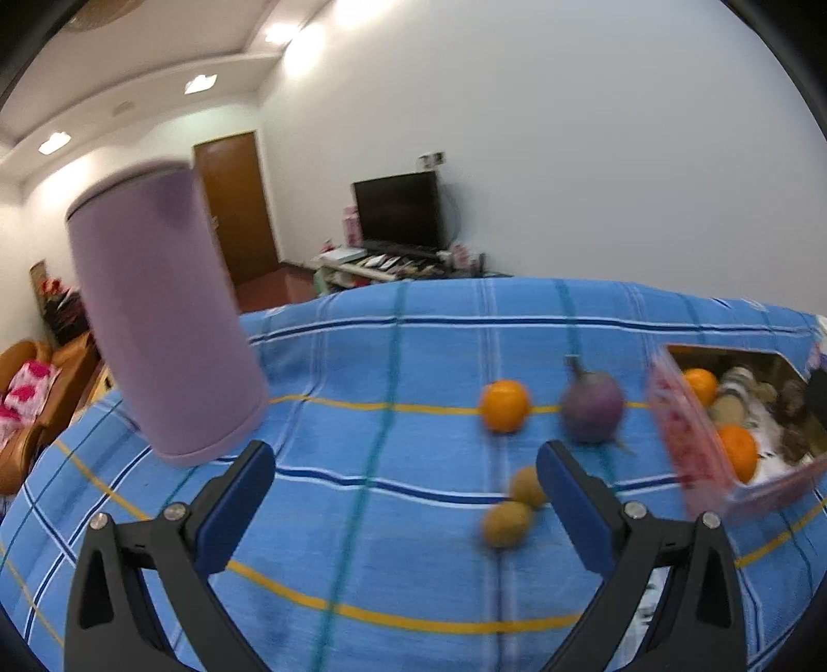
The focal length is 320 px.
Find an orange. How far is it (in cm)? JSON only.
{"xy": [506, 402], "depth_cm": 20.2}
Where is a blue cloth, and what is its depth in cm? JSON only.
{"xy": [388, 477], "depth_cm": 18.5}
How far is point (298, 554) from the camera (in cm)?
14.2
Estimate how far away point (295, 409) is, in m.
0.25
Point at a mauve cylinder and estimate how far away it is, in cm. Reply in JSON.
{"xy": [162, 311], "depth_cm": 16.5}
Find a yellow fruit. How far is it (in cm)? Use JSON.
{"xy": [506, 523], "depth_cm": 13.6}
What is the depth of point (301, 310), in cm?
32.0
